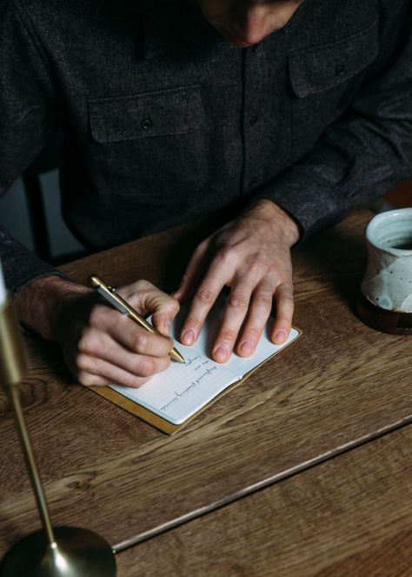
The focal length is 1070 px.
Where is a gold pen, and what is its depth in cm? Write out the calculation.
Location: (127, 310)
Opposite edges: (89, 276), (183, 360)
Size in pixels = sqrt((183 - 89)^2 + (360 - 276)^2) = 126 px
True size: about 11.5 cm
Distance from the camera = focal length * true size / size in pixels = 1070 * 11.5 / 126 = 97.7 cm
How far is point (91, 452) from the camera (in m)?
0.927
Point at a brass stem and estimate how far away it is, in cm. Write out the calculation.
Location: (31, 465)
Opposite edges: (10, 386), (52, 545)
Size in pixels = sqrt((52 - 10)^2 + (545 - 386)^2) = 164 px
True size: about 11.9 cm
Distance from the camera = focal length * true size / size in pixels = 1070 * 11.9 / 164 = 77.6 cm
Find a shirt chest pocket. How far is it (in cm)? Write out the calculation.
Location: (327, 83)
Opposite edges: (294, 154), (374, 22)
Size in pixels = sqrt((374 - 294)^2 + (154 - 22)^2) = 154 px
True size: about 19.2 cm
Distance from the camera = focal length * true size / size in pixels = 1070 * 19.2 / 154 = 133.4 cm
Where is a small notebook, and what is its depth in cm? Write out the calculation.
Location: (190, 378)
Opposite edges: (129, 411), (296, 329)
Size in pixels = sqrt((296 - 129)^2 + (411 - 329)^2) = 186 px
True size: about 17.1 cm
Distance from the camera = focal length * true size / size in pixels = 1070 * 17.1 / 186 = 98.4 cm
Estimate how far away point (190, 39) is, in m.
1.204
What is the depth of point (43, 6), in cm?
115.2
